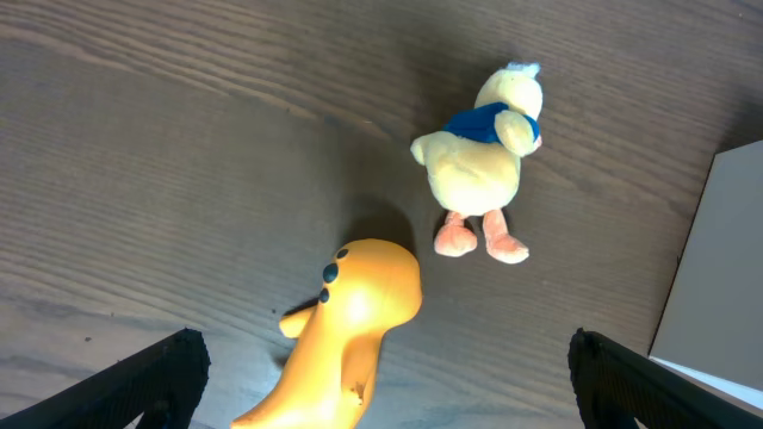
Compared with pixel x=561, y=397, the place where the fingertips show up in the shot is higher.
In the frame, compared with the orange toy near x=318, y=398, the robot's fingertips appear higher.
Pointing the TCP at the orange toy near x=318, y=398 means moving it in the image down.
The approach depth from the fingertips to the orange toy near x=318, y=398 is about 8.1cm.
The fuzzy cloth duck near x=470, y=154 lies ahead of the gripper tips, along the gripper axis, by 17.6cm.
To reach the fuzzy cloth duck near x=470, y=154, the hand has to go right.
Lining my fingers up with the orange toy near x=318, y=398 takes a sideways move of 3.7cm left.
